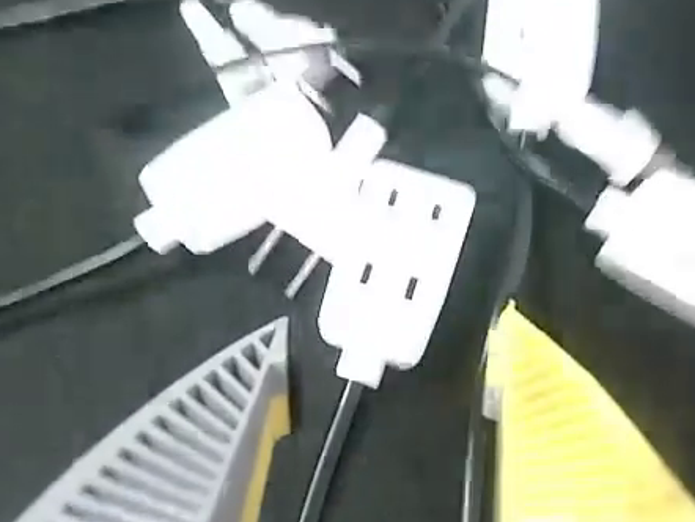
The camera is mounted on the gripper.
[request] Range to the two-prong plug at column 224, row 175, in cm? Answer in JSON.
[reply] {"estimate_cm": 18.9}
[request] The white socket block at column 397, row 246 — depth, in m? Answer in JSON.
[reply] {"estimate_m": 0.181}
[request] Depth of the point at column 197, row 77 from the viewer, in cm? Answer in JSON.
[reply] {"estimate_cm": 21.5}
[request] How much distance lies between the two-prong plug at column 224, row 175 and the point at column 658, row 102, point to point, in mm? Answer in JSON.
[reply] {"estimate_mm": 126}
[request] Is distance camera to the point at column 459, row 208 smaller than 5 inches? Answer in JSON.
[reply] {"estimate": false}
